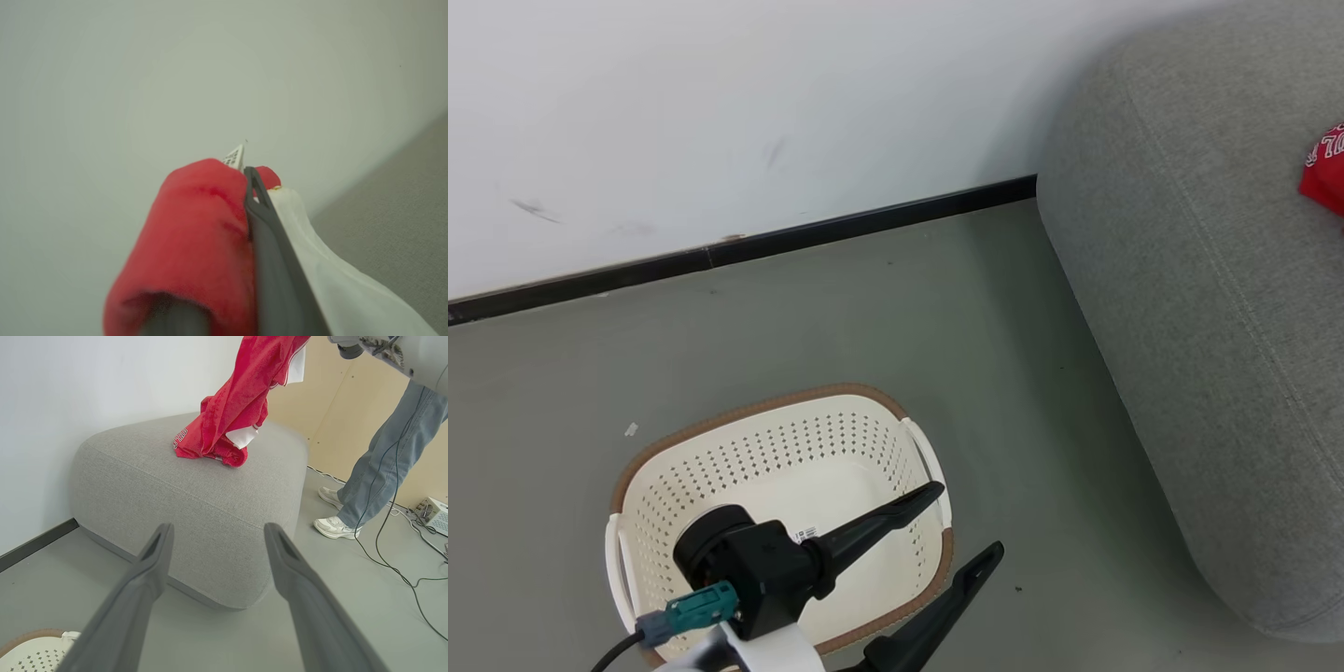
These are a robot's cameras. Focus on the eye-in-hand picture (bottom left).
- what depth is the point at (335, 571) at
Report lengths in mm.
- 887 mm.
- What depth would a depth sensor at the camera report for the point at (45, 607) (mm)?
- 489 mm.
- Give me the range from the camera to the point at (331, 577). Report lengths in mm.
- 847 mm.
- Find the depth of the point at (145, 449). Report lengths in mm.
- 504 mm.
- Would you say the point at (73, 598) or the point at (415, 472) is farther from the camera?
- The point at (415, 472).
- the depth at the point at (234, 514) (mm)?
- 443 mm.
